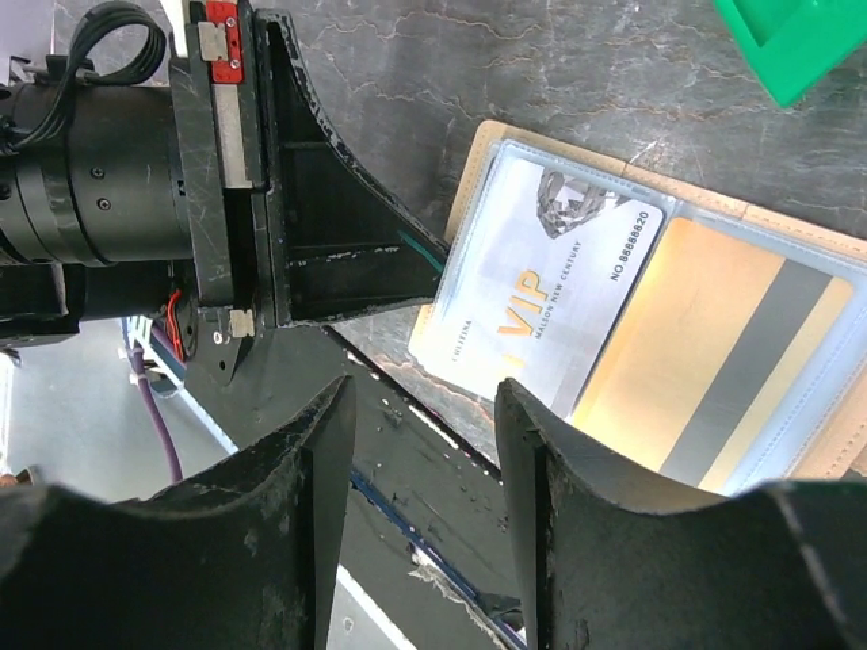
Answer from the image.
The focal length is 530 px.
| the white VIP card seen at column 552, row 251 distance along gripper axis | 6.1 cm |
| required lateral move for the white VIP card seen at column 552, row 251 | right |
